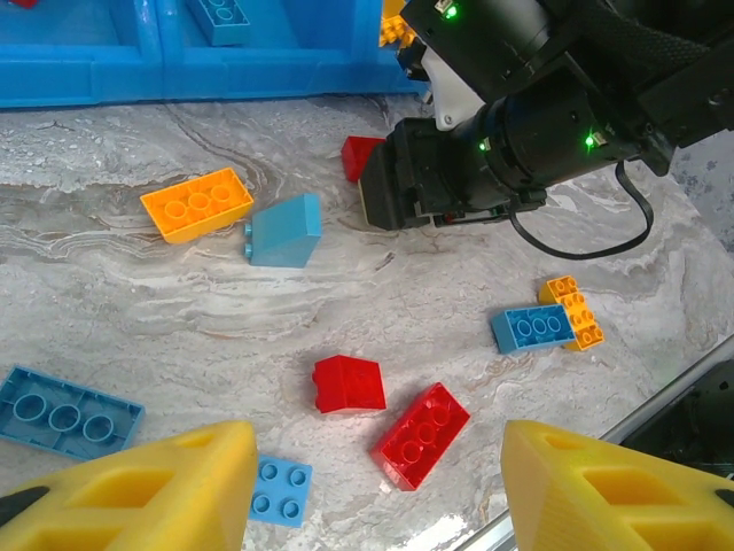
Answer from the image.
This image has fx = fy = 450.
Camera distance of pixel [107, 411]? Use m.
about 0.228 meters
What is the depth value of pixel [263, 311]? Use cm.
about 30.0 centimeters
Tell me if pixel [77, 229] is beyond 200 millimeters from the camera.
yes
